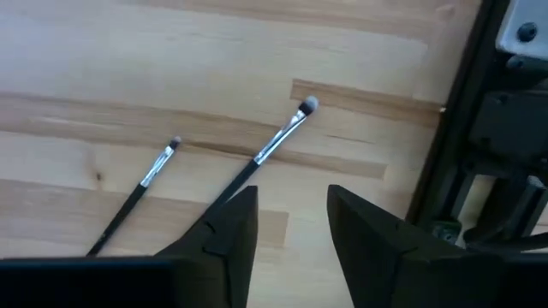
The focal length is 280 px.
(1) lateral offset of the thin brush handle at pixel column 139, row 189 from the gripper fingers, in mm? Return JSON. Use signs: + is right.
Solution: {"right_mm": -95}
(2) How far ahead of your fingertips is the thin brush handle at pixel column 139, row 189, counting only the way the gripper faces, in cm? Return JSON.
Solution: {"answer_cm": 6.2}
